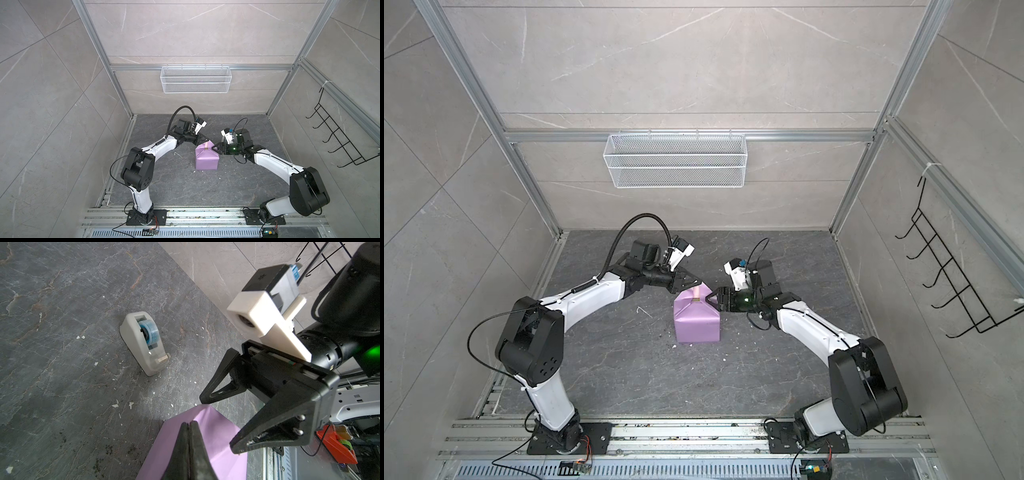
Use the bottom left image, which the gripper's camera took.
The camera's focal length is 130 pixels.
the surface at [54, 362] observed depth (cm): 19.9
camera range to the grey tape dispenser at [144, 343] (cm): 25.5
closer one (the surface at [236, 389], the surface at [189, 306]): surface at [236, 389]
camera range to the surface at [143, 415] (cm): 23.7
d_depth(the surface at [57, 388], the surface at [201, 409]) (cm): 3.5
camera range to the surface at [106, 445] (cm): 19.3
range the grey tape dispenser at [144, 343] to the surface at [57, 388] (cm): 13.9
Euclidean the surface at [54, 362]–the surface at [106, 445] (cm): 14.0
